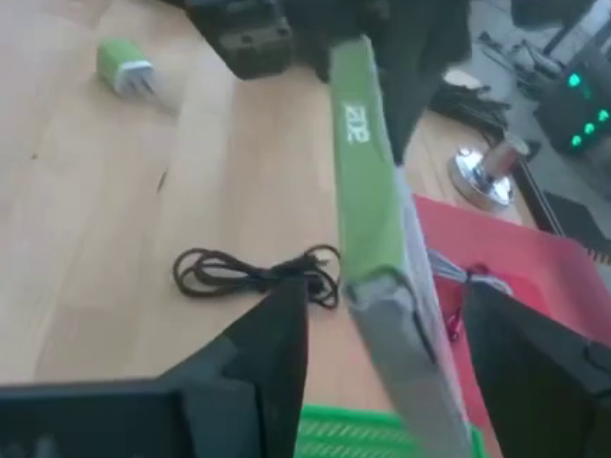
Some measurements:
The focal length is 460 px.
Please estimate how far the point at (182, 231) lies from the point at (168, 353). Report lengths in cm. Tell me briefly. Straight-line distance, the point at (182, 231) to the point at (168, 353): 10.0 cm.
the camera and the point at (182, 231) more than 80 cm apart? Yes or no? no
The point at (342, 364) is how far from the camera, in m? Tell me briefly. The point at (342, 364) sits 0.345 m from the camera.
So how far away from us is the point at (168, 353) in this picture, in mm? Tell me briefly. The camera sees the point at (168, 353) at a depth of 299 mm.
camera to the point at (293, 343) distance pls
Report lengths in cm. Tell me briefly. The distance between the lens and the point at (293, 343) is 8.4 cm.
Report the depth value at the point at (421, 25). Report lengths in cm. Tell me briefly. The point at (421, 25) lies at roughly 18.7 cm from the camera.
